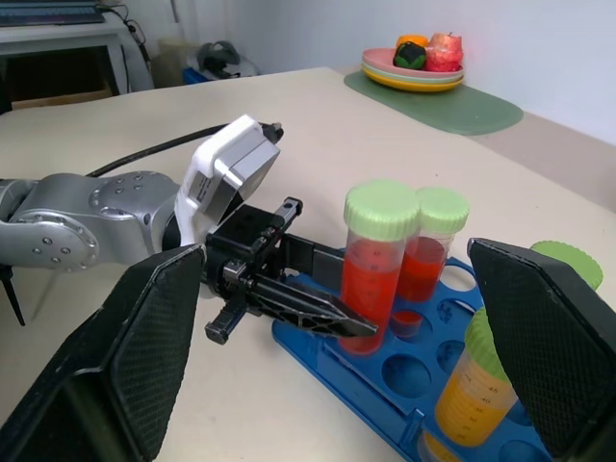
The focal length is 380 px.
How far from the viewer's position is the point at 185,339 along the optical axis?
0.084 m

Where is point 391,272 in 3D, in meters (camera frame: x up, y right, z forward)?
(-0.021, 0.044, 0.187)

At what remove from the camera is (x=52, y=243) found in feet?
0.744

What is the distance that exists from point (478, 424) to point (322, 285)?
119 mm

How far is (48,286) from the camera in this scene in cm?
30.2

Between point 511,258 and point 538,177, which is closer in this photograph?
point 511,258

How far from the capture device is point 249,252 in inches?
8.07

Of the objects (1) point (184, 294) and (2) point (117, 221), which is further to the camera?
(2) point (117, 221)

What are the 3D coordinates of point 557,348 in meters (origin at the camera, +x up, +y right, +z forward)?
(-0.021, 0.046, 0.068)

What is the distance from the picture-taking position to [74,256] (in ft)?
0.769

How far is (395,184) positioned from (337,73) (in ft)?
2.195

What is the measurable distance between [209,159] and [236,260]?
0.202ft

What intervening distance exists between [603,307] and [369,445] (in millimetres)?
195

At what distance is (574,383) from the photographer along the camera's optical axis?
64 mm

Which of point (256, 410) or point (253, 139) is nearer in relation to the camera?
point (253, 139)

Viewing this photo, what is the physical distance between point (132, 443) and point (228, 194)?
0.126 meters

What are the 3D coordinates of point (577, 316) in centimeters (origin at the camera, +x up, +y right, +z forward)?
(-1.5, 4.7, 6.4)

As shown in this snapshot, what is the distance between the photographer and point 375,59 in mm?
755

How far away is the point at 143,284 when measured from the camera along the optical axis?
70 millimetres

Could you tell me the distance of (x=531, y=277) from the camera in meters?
0.075

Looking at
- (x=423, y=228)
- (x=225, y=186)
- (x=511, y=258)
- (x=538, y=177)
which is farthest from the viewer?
(x=538, y=177)

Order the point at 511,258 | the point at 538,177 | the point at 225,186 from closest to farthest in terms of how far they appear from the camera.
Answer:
the point at 511,258
the point at 225,186
the point at 538,177

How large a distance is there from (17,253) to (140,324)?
0.223 metres
